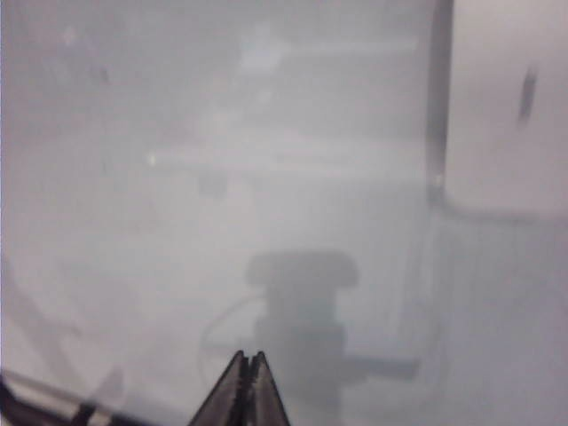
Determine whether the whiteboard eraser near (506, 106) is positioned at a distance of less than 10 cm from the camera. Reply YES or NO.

NO

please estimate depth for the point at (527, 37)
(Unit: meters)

roughly 0.163 m

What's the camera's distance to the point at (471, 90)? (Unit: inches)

roughly 7.0 in

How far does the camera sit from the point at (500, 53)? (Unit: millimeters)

roughly 168 mm

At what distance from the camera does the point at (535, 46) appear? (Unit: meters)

roughly 0.163 m

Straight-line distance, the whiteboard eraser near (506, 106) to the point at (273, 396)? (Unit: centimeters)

roughly 15.7 cm

